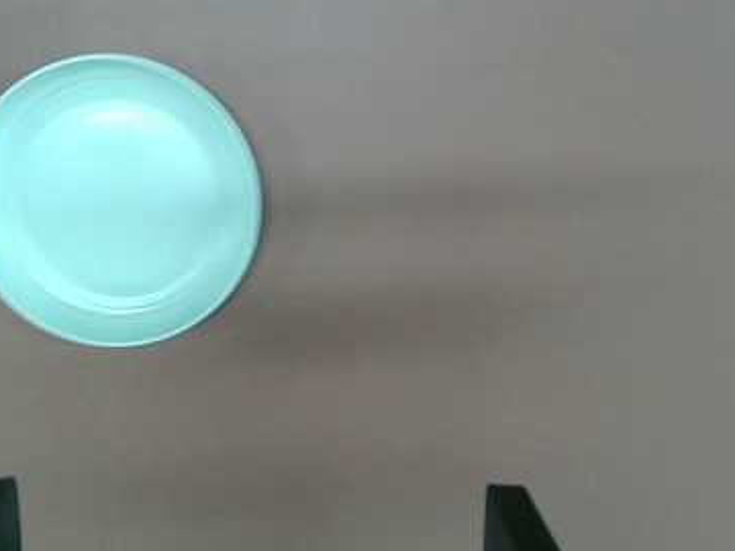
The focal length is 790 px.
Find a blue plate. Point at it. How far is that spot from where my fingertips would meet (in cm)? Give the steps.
Where the fingertips would meet: at (259, 500), depth ≈ 16.4 cm
Blue plate: at (109, 178), depth ≈ 54.4 cm
Forward = object depth - fingertip depth = 54.4 - 16.4 = 38.0 cm
Right of the fingertips ≈ -12.8 cm
Down from the fingertips ≈ -8.4 cm
Distance = √(forward² + right² + down²) = √(38.0² + (-12.8)² + (-8.4)²) = 41.0 cm
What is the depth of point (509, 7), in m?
0.53
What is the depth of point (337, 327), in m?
0.57
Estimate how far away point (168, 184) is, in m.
0.55
